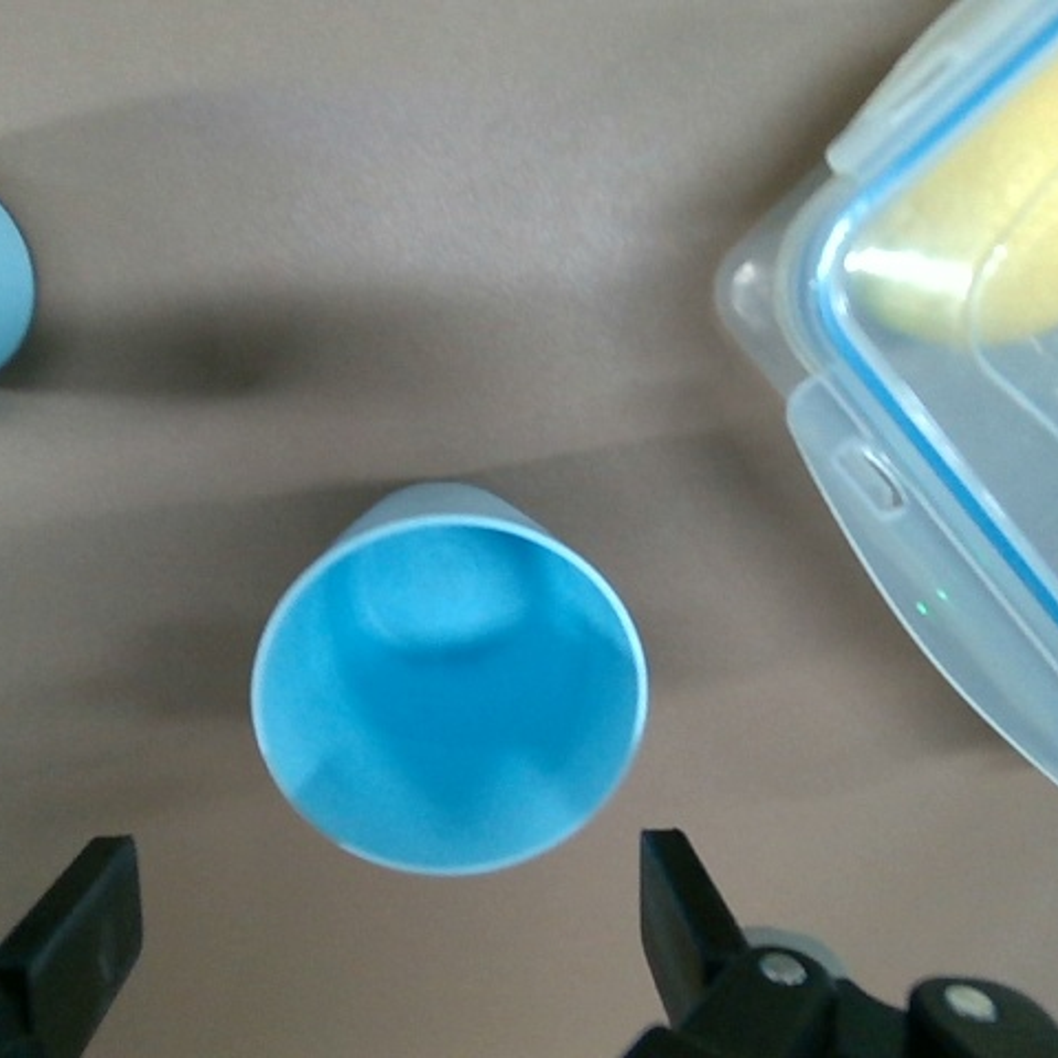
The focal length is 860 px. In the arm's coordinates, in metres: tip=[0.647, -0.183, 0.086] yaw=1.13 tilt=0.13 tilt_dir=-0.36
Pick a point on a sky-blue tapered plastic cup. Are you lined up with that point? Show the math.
Sky-blue tapered plastic cup: at (450, 682)
Spot straight below the gripper: (404, 668)
Error right in the image: about 0.013 m
Error up in the image: about -0.005 m
Image right, in the arm's axes = (cos(yaw), sin(yaw)) = (cos(1.13), sin(1.13)) = (0.427, 0.904)
Image up, in the arm's axes = (-sin(yaw), cos(yaw)) = (-0.904, 0.427)
Move = error right * image right + error up * image up = 0.013 * (0.427, 0.904) + (-0.005) * (-0.904, 0.427) = (0.010, 0.010) m
Goal = tip + move = (0.647, -0.183) + (0.010, 0.010) = (0.657, -0.173) m
Length of the move = sqrt(0.010^2 + 0.010^2) = 0.014 m
Lined up (within 0.02 m)? 0.014 < 0.02, so yes
